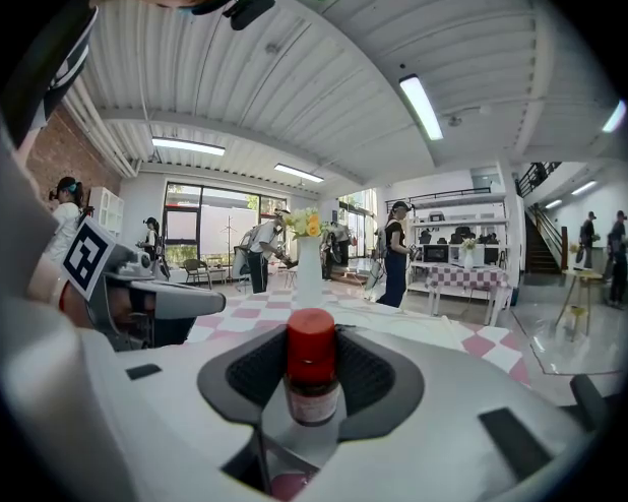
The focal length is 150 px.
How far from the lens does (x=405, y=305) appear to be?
7.965 feet

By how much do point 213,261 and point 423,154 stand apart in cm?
559.0

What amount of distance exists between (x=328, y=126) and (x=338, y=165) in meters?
1.330

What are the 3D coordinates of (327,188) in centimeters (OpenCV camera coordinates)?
(45.3, -203.5, 476.5)

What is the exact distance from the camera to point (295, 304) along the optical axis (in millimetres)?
526

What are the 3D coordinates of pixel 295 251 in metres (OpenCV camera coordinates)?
(-0.575, 0.016, 4.657)

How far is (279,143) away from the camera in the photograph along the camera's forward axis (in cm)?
240.6

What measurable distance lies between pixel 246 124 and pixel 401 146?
281.7cm

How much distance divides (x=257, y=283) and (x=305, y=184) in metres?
3.619

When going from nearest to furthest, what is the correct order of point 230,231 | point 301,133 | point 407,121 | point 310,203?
1. point 407,121
2. point 301,133
3. point 230,231
4. point 310,203

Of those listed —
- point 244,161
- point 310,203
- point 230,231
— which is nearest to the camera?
point 244,161

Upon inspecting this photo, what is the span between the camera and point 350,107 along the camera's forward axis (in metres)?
1.637

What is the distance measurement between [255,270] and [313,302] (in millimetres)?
1522

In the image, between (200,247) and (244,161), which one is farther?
(200,247)

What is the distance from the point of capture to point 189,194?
10.533 feet

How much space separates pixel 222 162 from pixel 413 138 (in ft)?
13.142

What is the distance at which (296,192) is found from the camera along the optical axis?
15.370ft

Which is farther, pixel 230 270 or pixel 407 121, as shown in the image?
pixel 230 270

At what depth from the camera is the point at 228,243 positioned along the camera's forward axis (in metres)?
3.741

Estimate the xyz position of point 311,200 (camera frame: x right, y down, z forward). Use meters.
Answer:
(-0.084, -1.728, 5.101)

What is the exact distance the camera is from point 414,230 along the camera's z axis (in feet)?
10.237

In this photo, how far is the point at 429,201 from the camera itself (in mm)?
2517

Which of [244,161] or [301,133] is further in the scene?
[244,161]
